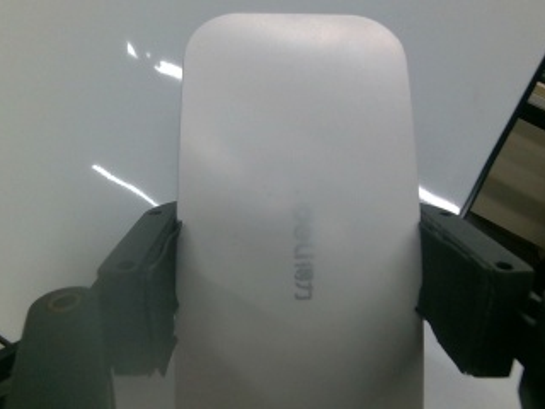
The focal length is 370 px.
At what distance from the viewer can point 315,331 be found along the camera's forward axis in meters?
0.086

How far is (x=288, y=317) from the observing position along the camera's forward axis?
8.6cm

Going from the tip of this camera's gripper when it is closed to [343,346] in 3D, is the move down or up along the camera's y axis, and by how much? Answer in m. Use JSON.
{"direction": "down", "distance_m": 0.027}

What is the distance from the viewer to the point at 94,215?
0.580ft

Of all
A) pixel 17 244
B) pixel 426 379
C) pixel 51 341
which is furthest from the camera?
pixel 426 379

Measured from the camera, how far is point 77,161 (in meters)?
0.180

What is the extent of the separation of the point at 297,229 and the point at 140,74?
139 millimetres

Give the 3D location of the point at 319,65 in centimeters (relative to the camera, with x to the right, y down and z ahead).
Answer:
(1.2, -3.6, 9.6)

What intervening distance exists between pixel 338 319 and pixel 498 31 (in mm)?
163

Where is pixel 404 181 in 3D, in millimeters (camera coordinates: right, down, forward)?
(33, -6, 93)

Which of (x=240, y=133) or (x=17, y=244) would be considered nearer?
(x=240, y=133)

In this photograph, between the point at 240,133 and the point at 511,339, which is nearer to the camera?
the point at 511,339

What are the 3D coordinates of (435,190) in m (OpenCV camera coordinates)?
(0.073, -0.007, 0.168)

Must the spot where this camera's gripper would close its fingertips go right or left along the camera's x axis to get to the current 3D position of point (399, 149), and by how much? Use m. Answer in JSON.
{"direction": "right", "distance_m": 0.026}

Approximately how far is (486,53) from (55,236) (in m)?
0.221

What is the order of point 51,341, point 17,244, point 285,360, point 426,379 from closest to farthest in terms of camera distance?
point 51,341
point 285,360
point 17,244
point 426,379

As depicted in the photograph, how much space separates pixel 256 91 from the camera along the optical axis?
0.310 feet

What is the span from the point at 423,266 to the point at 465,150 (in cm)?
10.1

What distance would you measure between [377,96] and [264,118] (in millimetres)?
30

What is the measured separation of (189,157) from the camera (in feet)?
0.298

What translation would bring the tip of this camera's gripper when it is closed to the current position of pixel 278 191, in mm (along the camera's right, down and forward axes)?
(-4, -10, -23)

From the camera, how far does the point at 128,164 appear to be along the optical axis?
7.03 inches

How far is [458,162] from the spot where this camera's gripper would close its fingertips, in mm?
99

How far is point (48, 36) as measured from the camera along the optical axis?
0.190 meters

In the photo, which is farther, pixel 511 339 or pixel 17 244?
pixel 17 244

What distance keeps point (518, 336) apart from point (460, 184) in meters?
0.110

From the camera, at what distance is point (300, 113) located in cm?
9.3
